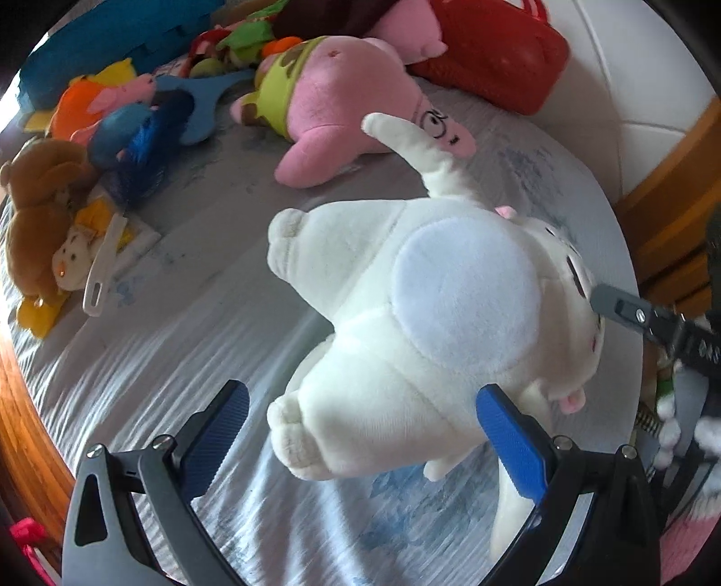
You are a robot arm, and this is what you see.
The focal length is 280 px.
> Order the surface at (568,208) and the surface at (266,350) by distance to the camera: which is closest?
the surface at (266,350)
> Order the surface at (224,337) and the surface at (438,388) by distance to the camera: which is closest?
the surface at (438,388)
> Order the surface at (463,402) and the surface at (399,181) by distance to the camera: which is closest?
the surface at (463,402)
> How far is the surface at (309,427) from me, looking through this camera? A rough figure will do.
The surface at (309,427) sits about 12 cm away.
